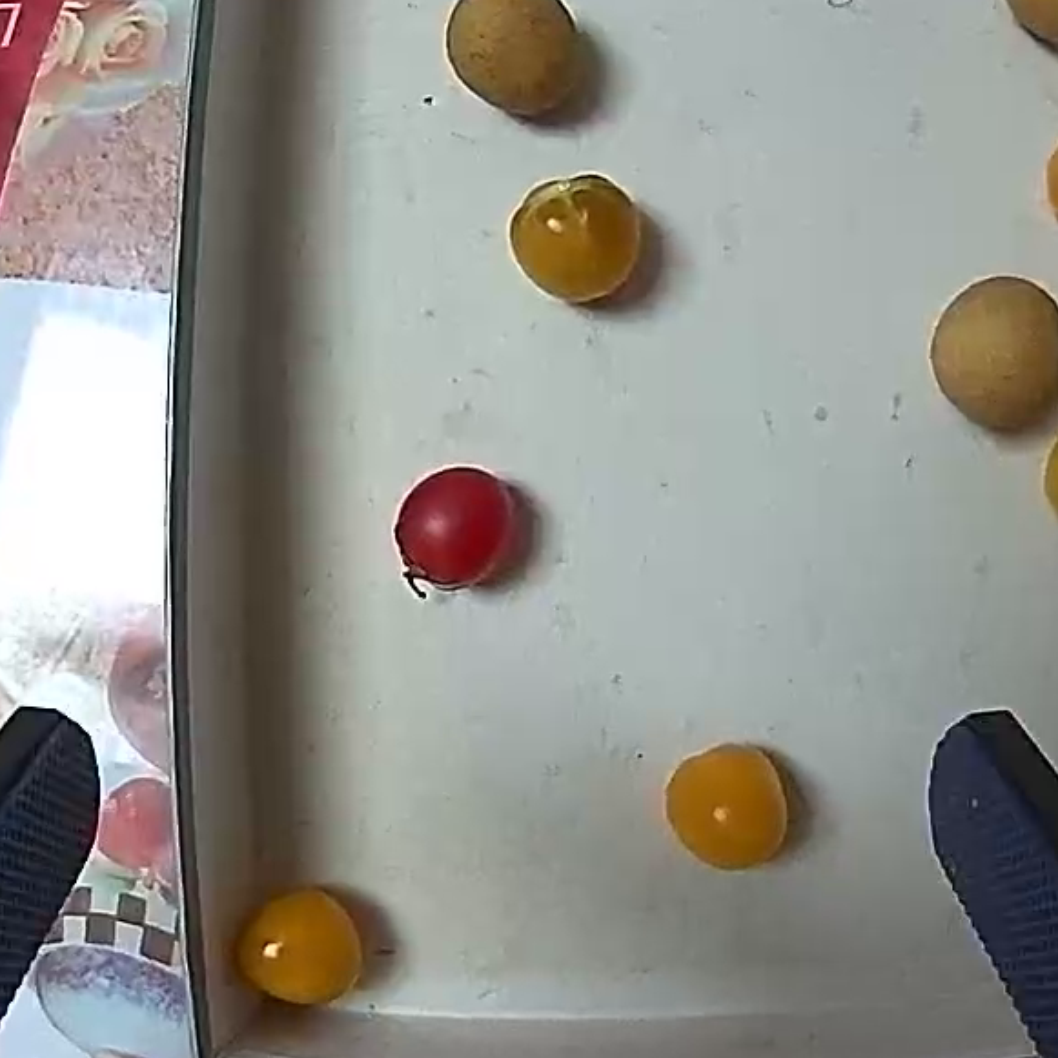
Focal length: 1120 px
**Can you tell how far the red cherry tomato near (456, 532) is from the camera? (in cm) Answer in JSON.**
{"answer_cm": 19.0}

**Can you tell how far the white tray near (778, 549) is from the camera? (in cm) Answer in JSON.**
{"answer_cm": 19.8}

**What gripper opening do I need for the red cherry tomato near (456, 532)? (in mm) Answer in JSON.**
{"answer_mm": 21}

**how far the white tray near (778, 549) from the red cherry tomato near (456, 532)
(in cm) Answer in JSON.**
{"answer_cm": 5.8}

